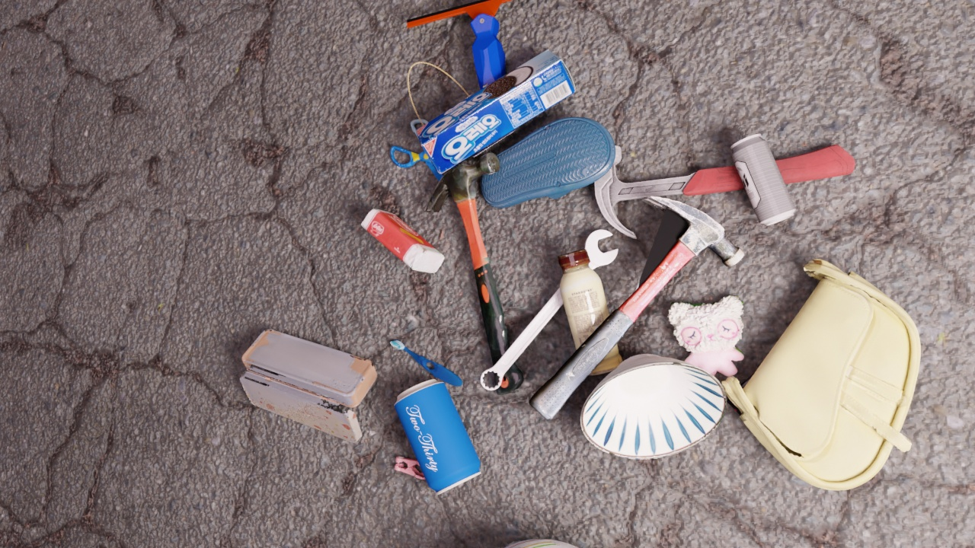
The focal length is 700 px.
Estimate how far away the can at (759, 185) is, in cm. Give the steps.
Opposite edges: (744, 137), (779, 222)
Actual size across the line of sight ≈ 11.2 cm
Size in pixels = √((779 - 744)² + (222 - 137)²) = 92 px
Distance from the camera = focal length · actual size / size in pixels = 700 · 11.2 / 92 = 85.2 cm
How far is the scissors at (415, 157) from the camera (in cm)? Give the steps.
Opposite edges: (413, 119), (439, 179)
Actual size across the line of sight ≈ 10.0 cm
Size in pixels = √((439 - 413)² + (179 - 119)²) = 65 px
Distance from the camera = focal length · actual size / size in pixels = 700 · 10.0 / 65 = 107.7 cm
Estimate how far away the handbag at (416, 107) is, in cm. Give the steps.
Opposite edges: (407, 69), (469, 94)
Actual size across the line of sight ≈ 10.1 cm
Size in pixels = √((469 - 407)² + (94 - 69)²) = 67 px
Distance from the camera = focal length · actual size / size in pixels = 700 · 10.1 / 67 = 105.5 cm
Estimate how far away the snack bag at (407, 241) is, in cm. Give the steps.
Opposite edges: (368, 212), (437, 270)
Actual size across the line of sight ≈ 13.4 cm
Size in pixels = √((437 - 368)² + (270 - 212)²) = 90 px
Distance from the camera = focal length · actual size / size in pixels = 700 · 13.4 / 90 = 104.2 cm
